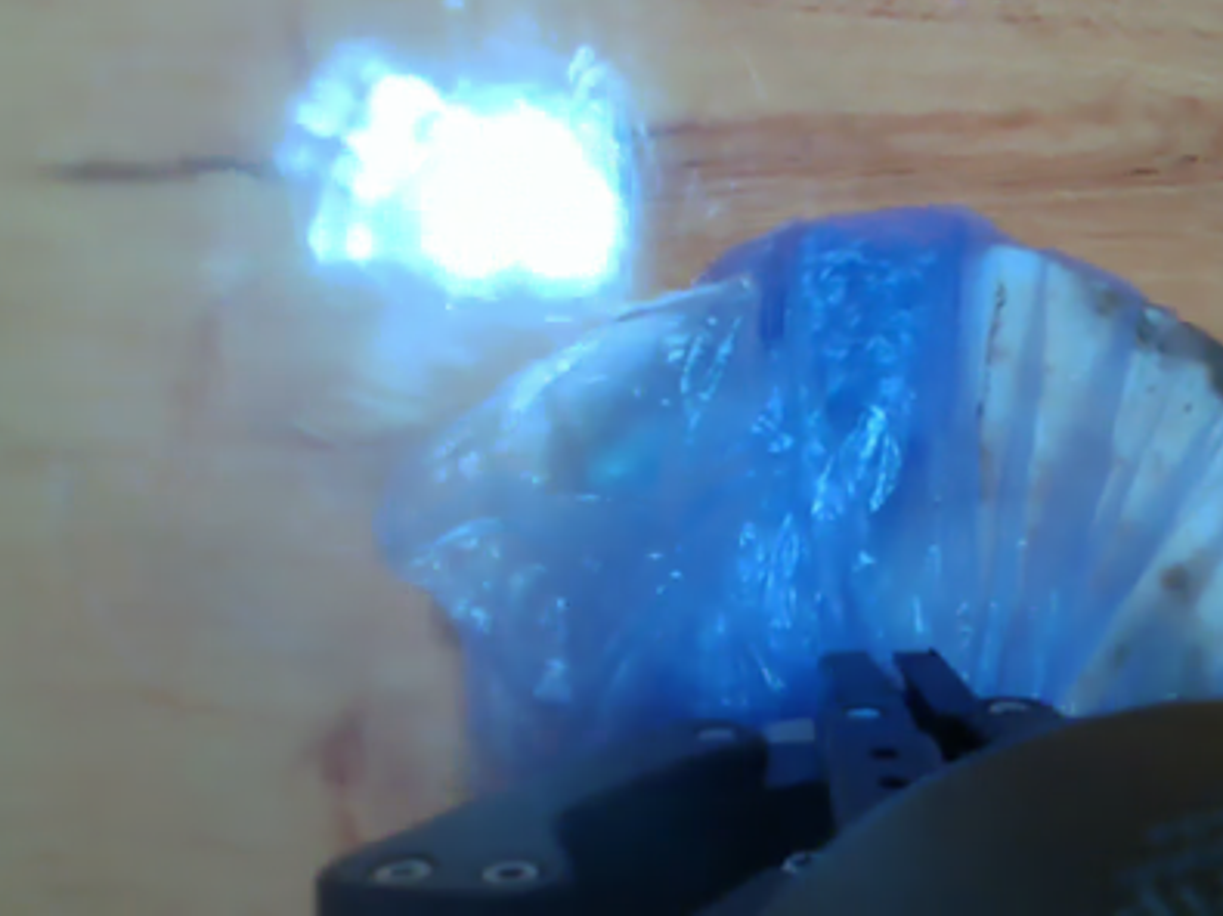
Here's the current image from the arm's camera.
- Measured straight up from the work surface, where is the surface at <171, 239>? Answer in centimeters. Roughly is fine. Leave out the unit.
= 0
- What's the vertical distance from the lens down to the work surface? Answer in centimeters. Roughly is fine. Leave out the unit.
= 35
